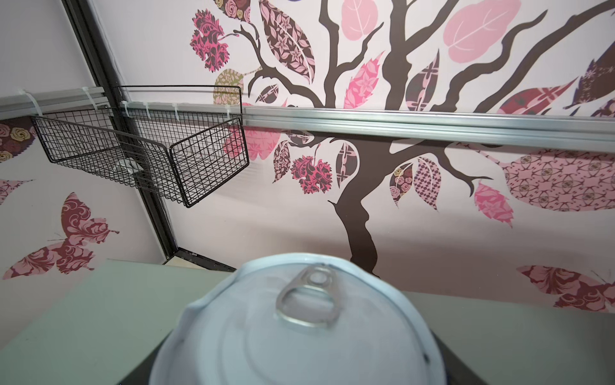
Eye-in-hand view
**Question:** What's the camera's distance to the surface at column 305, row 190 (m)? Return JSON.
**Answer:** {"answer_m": 0.443}

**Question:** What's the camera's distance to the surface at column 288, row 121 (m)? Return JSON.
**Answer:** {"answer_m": 0.350}

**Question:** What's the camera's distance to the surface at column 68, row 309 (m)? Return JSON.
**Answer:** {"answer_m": 0.146}

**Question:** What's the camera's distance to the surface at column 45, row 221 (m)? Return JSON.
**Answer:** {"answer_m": 0.447}

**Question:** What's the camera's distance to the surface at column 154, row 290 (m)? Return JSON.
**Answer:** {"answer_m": 0.157}

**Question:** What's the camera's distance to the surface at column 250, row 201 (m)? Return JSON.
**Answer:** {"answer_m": 0.513}

